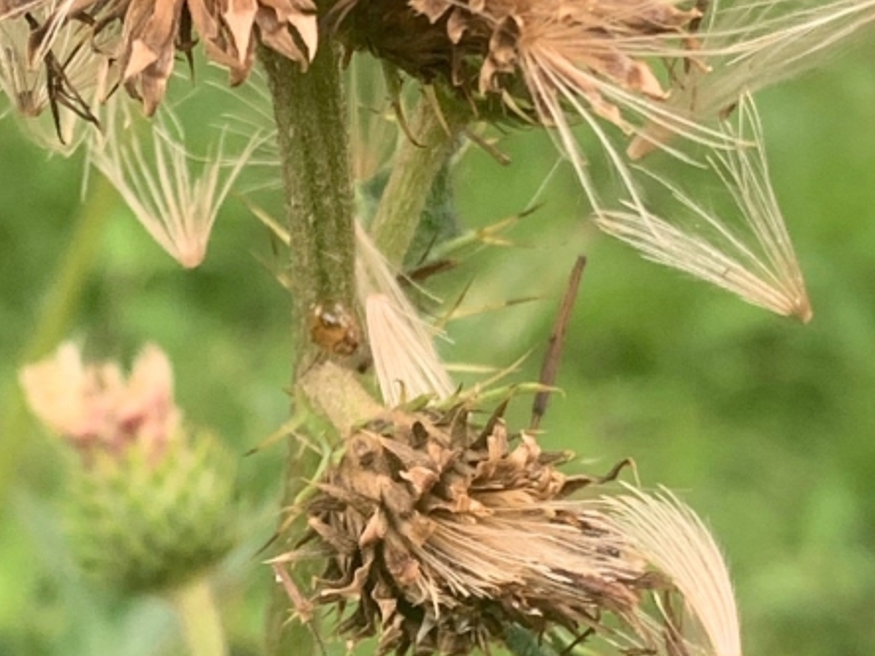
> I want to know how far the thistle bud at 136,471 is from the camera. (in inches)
about 7.1in
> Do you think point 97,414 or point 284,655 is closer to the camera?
point 284,655
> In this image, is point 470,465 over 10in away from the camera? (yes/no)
no
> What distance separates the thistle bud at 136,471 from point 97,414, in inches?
about 0.3in
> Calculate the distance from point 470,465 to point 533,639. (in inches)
about 0.4in
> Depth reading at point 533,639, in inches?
about 5.0in
